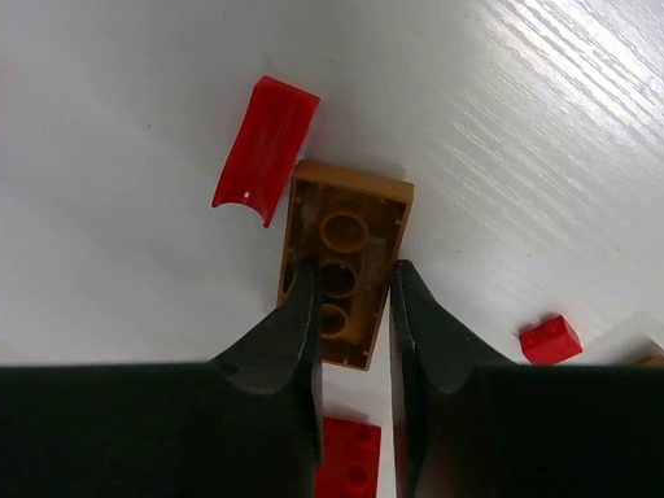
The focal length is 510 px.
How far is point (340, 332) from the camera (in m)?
0.139
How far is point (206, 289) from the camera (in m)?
0.162
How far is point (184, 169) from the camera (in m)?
0.142
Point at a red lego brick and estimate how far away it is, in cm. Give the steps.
Location: (549, 343)
Endpoints: (524, 355), (573, 331)
Size in pixels = sqrt((573 - 524)^2 + (355 - 331)^2) = 55 px
Real size ≈ 1.6 cm
Depth = focal length * real size / size in pixels = 510 * 1.6 / 55 = 14.8 cm
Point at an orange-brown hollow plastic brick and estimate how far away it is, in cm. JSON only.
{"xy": [348, 213], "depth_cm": 13.1}
